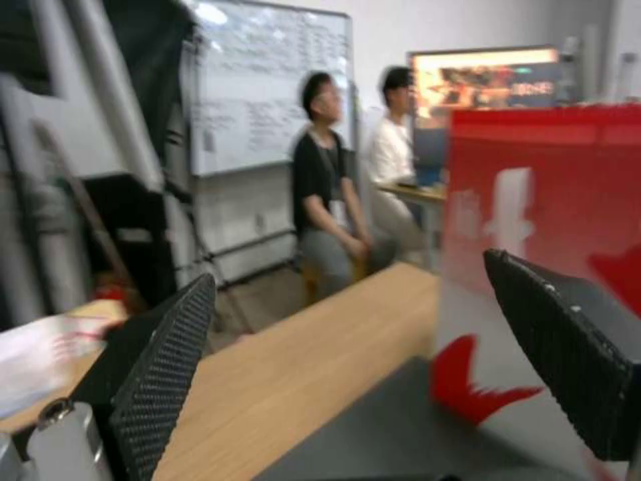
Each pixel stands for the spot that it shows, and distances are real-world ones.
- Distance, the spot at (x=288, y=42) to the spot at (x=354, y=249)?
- 1.46 meters.
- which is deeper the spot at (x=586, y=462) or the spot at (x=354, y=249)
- The spot at (x=354, y=249).
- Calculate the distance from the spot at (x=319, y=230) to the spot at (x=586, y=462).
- 1.56 meters.
